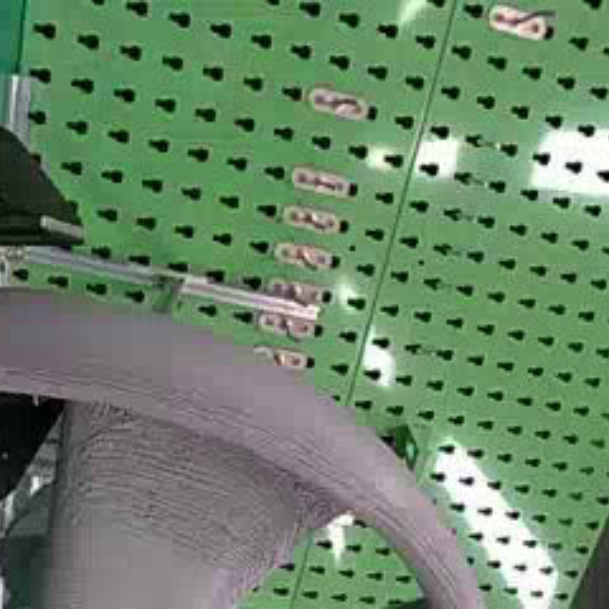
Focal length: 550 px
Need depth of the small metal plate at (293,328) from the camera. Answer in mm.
776
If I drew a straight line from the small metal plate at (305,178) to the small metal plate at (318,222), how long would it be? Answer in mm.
59
